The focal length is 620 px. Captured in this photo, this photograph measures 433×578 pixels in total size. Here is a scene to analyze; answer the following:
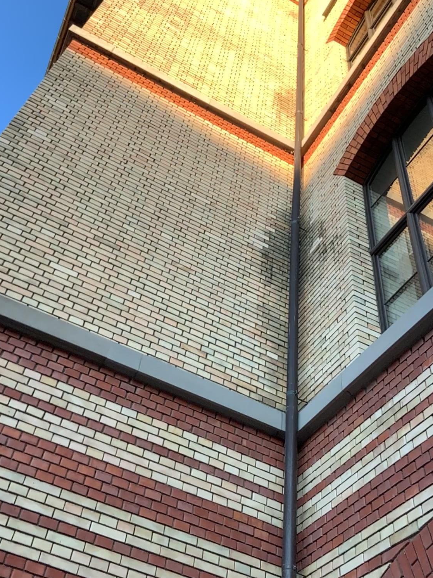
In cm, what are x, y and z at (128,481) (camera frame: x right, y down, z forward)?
(-62, 135, 435)

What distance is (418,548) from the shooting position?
11.3ft

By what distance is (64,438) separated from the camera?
14.2 ft

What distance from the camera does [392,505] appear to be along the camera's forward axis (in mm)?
3788

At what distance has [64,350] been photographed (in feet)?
15.7

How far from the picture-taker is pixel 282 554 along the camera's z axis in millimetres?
4441

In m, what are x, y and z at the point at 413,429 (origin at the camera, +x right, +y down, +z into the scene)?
(1.23, 0.88, 3.93)

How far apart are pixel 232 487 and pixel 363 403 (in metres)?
1.17

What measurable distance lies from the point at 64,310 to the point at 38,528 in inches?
68.1

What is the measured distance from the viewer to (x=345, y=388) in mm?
4814

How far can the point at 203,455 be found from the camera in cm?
478

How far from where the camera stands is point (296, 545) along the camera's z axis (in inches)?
177

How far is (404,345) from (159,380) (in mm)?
1894

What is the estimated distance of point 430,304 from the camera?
4.18 meters

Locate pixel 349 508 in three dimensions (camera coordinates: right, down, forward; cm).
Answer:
(89, 147, 420)
